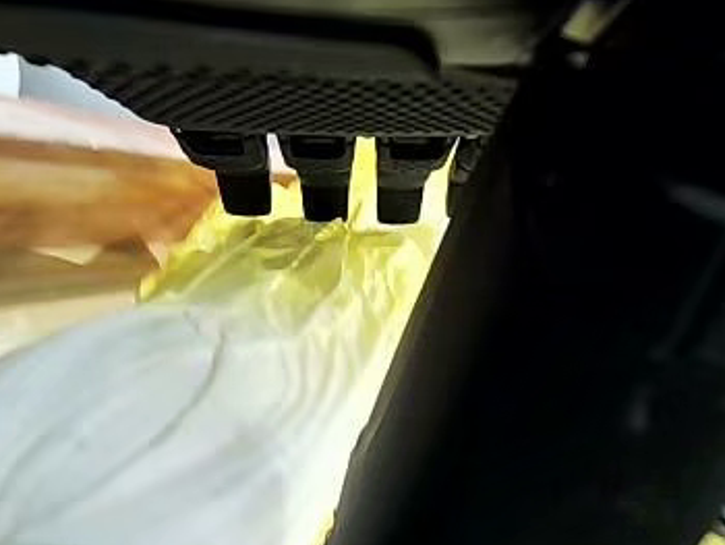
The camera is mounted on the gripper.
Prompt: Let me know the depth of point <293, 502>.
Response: Looks like 12.7 centimetres.

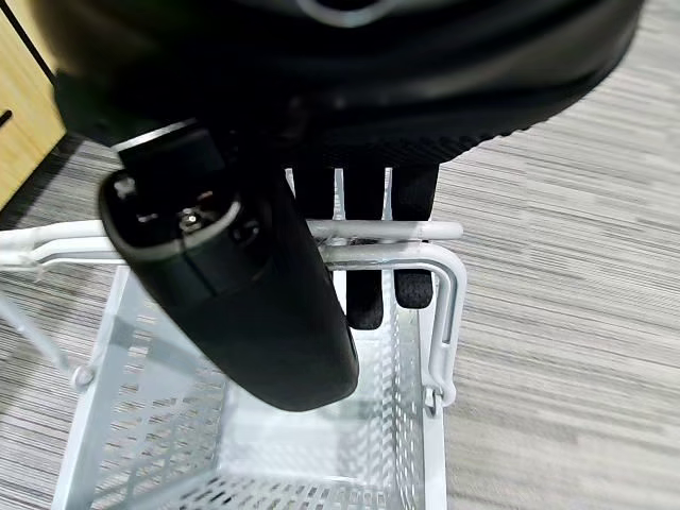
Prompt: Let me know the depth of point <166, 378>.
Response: Looks like 29.9 centimetres.

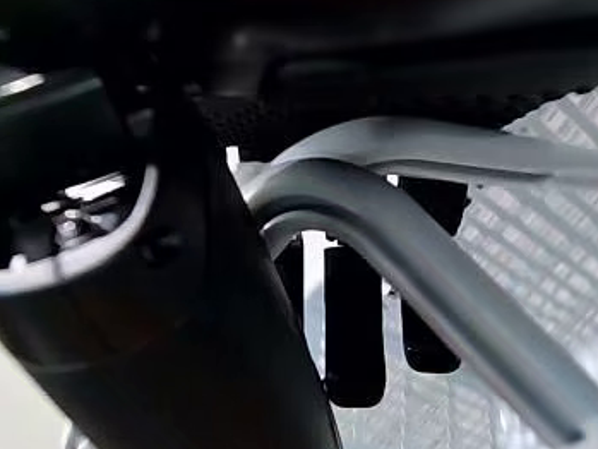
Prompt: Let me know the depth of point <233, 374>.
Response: Looks like 6.2 centimetres.

